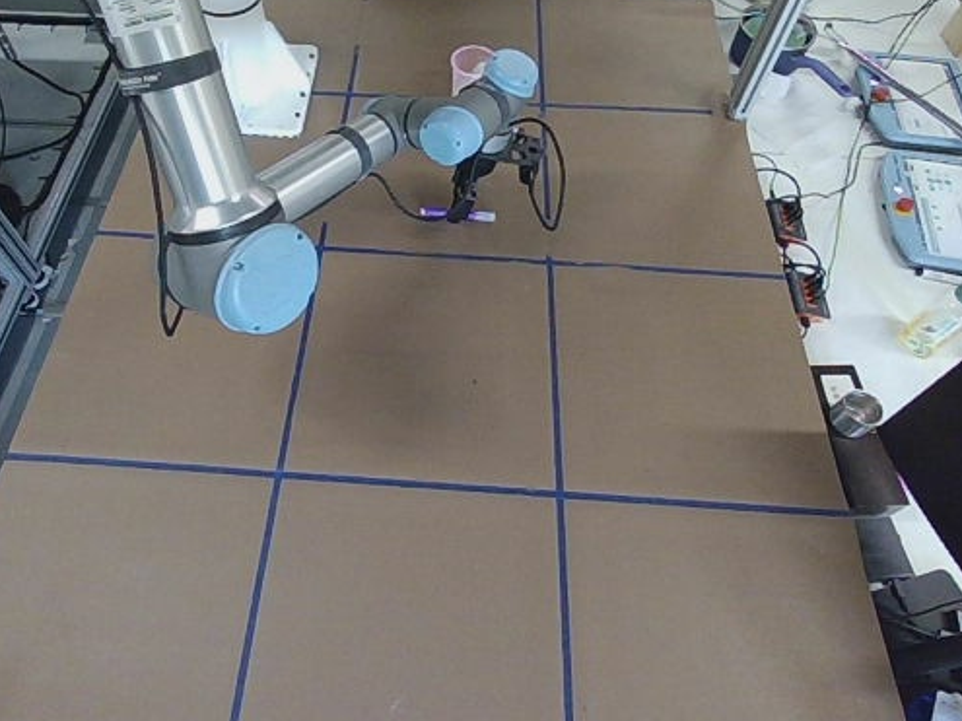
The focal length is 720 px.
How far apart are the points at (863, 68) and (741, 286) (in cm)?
81.2
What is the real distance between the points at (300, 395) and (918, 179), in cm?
131.0
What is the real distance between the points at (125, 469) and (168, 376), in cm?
15.2
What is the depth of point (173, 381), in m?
1.111
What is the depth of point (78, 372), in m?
1.116
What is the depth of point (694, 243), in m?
1.264
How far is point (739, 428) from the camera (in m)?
1.061
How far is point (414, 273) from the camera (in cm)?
122.5
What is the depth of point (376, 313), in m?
1.179
